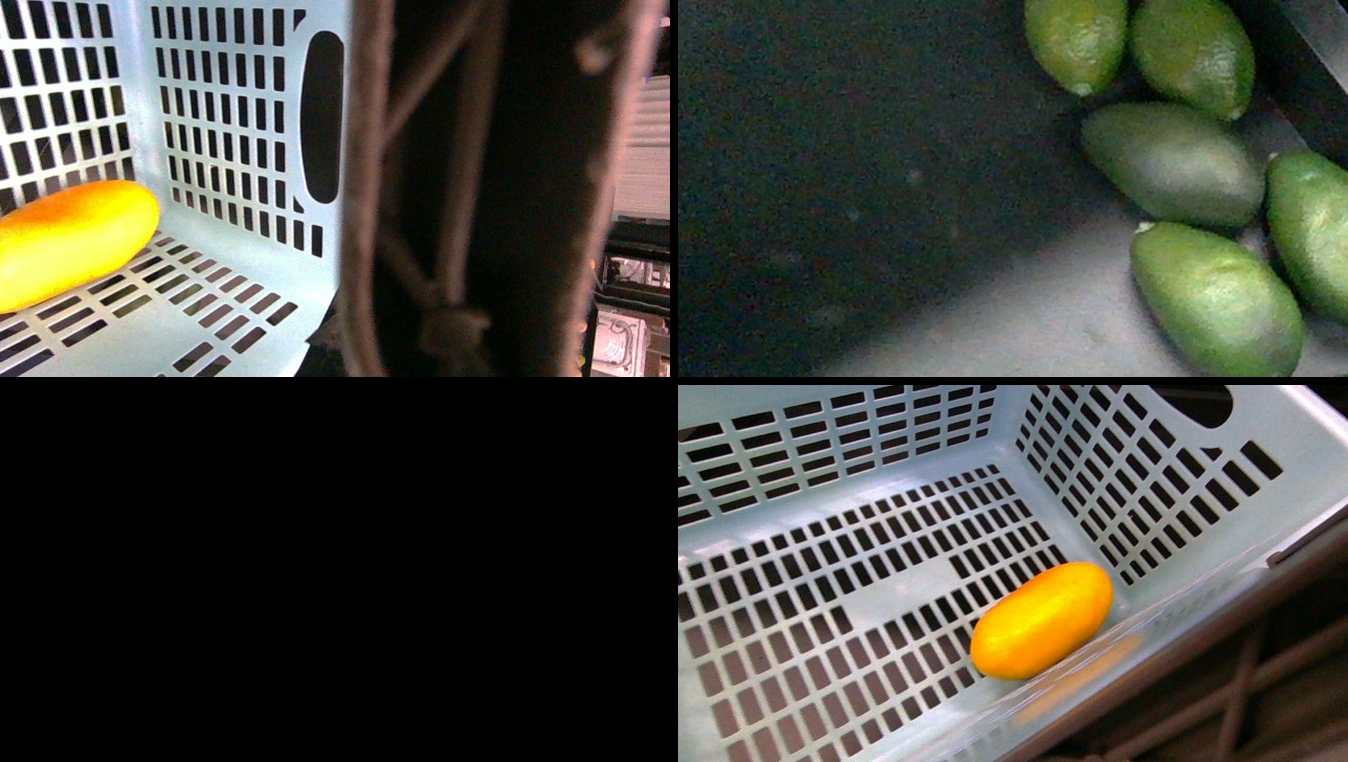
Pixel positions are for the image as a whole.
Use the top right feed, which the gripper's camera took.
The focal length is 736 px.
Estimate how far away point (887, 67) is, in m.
0.42
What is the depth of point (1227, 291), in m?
0.33
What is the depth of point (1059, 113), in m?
0.41
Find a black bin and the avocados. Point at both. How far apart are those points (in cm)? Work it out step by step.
Black bin: pixel (748, 87), depth ≈ 41.6 cm
Avocados: pixel (1220, 304), depth ≈ 32.6 cm
Gap in the image plane ≈ 28.2 cm
Depth gap = 41.6 - 32.6 = 9.0 cm
Straight-line distance = √(gap in the image plane² + depth gap²) = √(28.2² + 9.0²) = 29.6 cm
